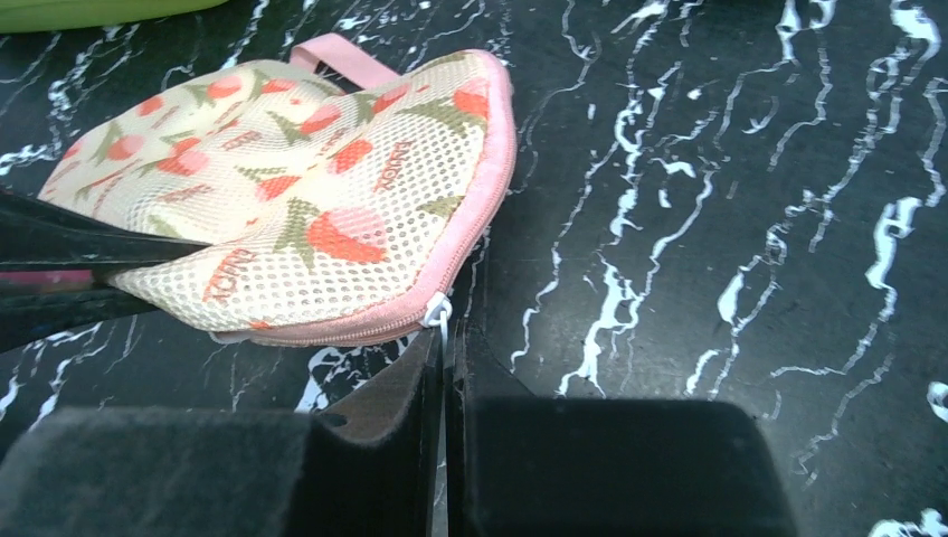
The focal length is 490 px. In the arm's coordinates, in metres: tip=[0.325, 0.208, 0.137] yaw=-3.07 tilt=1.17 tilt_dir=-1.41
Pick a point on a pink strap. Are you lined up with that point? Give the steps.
Pink strap: at (326, 49)
Spot straight below the gripper: (447, 329)
Offset right in the picture: about -0.106 m
Offset up in the picture: about 0.207 m
Picture right, in the arm's axes = (cos(yaw), sin(yaw)) = (cos(-3.07), sin(-3.07)) = (-0.997, -0.072)
Picture up, in the arm's axes = (-sin(yaw), cos(yaw)) = (0.072, -0.997)
Move = offset right * picture right + offset up * picture up = -0.106 * (-0.997, -0.072) + 0.207 * (0.072, -0.997) = (0.121, -0.199) m
Goal = tip + move = (0.325, 0.208) + (0.121, -0.199) = (0.446, 0.009) m
Length of the move = sqrt(0.121^2 + (-0.199)^2) = 0.233 m
Lined up (within 0.02 m)? 0.233 >= 0.02, so no
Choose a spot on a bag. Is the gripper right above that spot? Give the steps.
Bag: at (337, 187)
Spot straight below the gripper: (447, 329)
Offset right in the picture: about -0.034 m
Offset up in the picture: about 0.046 m
Picture right, in the arm's axes = (cos(yaw), sin(yaw)) = (cos(-3.07), sin(-3.07)) = (-0.997, -0.072)
Picture up, in the arm's axes = (-sin(yaw), cos(yaw)) = (0.072, -0.997)
Move = offset right * picture right + offset up * picture up = -0.034 * (-0.997, -0.072) + 0.046 * (0.072, -0.997) = (0.037, -0.043) m
Goal = tip + move = (0.325, 0.208) + (0.037, -0.043) = (0.362, 0.165) m
Length of the move = sqrt(0.037^2 + (-0.043)^2) = 0.057 m
Lined up (within 0.02 m)? 0.057 >= 0.02, so no
